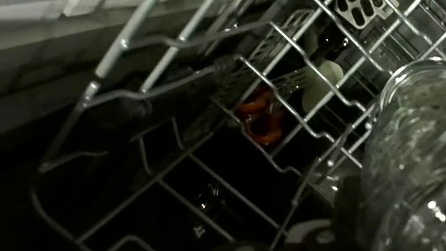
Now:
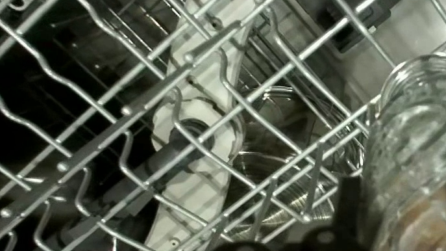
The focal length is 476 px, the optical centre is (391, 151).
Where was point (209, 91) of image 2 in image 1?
out of view
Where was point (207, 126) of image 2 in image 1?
out of view
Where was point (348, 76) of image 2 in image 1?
out of view
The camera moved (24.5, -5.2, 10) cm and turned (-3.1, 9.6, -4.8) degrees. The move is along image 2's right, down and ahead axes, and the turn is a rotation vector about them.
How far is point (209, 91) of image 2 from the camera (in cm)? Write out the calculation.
Match in image 1: out of view, so can't triangulate
Depth by eye ≈ 33.0 cm
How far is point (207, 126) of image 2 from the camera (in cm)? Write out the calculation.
Match in image 1: out of view, so can't triangulate
Depth by eye ≈ 33.2 cm
